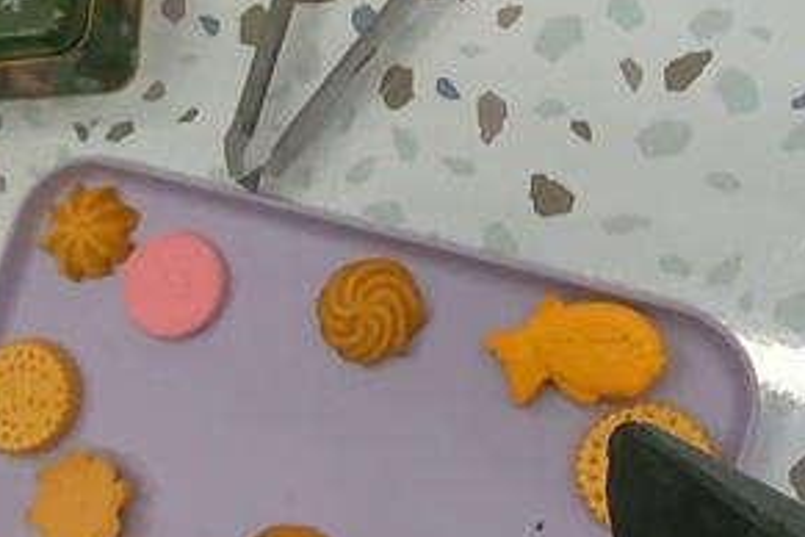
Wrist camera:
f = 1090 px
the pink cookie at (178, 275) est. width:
4.3cm
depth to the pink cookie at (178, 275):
44.6cm
